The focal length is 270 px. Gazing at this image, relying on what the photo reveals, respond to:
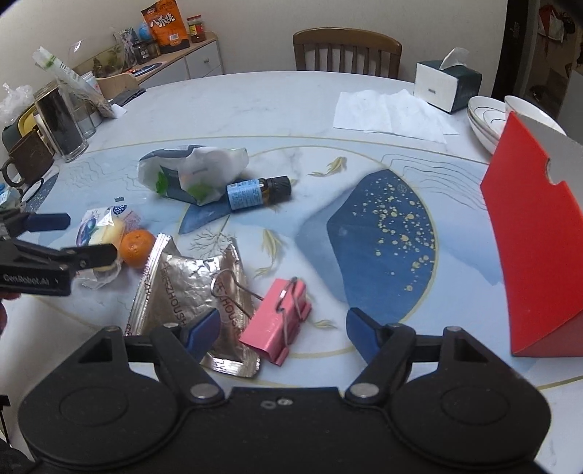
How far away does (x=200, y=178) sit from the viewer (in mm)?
242

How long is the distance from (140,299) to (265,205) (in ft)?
0.485

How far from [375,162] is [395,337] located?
25.6 cm

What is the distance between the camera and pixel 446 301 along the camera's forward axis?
0.619 ft

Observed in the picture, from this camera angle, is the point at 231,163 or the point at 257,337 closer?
the point at 257,337

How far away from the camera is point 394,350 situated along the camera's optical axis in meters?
0.078

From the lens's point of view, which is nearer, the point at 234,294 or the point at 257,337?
the point at 257,337

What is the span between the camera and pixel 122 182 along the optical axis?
1.068 ft

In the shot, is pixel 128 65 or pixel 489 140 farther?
pixel 128 65

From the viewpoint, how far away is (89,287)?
8.71 inches

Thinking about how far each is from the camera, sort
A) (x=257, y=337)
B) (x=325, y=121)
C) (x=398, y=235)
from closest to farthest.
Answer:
(x=257, y=337) → (x=398, y=235) → (x=325, y=121)

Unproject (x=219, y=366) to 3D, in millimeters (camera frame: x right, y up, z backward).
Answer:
(-46, -81, -171)

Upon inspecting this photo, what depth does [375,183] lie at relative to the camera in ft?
0.898

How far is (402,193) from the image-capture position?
0.863 feet

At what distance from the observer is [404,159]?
29.7 centimetres

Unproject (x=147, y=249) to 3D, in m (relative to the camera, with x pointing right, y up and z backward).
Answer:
(-0.121, 0.000, -0.217)

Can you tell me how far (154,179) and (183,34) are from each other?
1.017 meters

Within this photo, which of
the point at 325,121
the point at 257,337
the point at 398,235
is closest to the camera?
the point at 257,337

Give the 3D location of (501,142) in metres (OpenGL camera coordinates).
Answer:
(0.229, 0.113, -0.202)

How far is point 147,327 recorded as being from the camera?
0.179 m

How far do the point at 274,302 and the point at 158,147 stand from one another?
0.338 m

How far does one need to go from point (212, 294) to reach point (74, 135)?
1.679ft

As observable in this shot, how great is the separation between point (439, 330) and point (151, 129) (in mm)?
517
